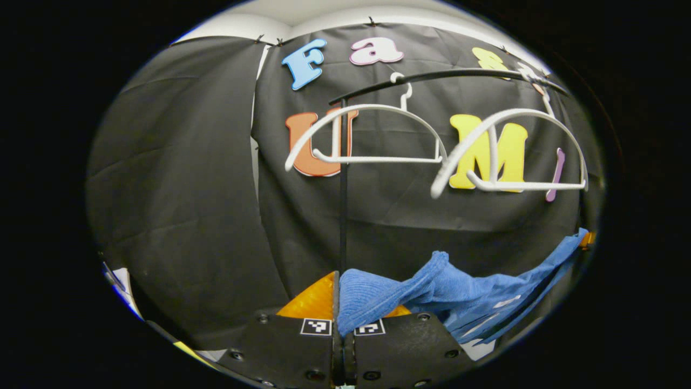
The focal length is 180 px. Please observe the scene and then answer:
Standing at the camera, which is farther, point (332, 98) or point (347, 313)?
point (332, 98)

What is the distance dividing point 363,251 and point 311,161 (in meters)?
0.439

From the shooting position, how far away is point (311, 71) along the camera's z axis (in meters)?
0.506

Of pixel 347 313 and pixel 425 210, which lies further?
pixel 425 210

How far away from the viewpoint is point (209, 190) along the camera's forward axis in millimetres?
489

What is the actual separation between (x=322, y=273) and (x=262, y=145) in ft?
2.381

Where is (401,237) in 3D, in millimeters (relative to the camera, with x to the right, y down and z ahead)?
(202, 160, 580)

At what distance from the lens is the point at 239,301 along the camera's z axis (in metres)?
0.608

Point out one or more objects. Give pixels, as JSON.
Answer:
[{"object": "blue knitted garment", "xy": [459, 294]}, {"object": "black rail", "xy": [459, 73]}]

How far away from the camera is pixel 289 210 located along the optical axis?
711 millimetres

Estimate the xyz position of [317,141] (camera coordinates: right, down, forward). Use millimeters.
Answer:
(-100, -232, 586)

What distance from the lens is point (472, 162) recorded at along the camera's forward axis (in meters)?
0.432

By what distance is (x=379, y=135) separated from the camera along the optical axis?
54.2 centimetres

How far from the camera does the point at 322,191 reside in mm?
629

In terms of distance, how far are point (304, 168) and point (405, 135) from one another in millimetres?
382

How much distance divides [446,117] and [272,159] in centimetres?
66.7

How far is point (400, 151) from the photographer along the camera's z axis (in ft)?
1.765
